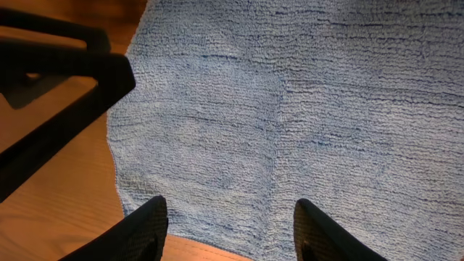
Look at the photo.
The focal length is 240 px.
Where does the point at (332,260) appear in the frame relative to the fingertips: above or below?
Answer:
below
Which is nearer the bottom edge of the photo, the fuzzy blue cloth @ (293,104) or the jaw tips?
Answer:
the jaw tips
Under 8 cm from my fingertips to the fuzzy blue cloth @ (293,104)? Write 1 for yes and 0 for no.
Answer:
0
